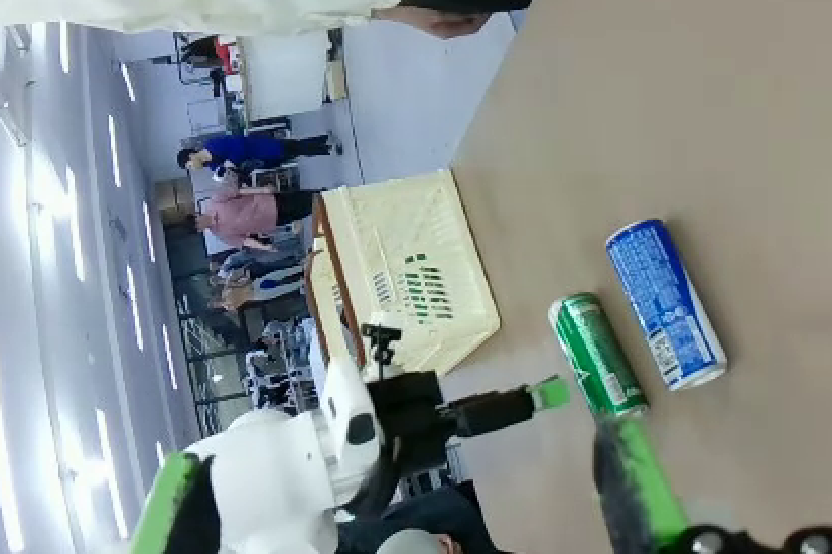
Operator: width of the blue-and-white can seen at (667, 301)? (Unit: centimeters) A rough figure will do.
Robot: 5 cm
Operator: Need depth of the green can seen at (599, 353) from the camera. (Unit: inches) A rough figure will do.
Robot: 27 in
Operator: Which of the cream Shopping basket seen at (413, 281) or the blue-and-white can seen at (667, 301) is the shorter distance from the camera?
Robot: The blue-and-white can
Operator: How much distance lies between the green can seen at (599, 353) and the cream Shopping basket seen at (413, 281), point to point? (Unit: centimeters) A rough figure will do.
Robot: 36 cm
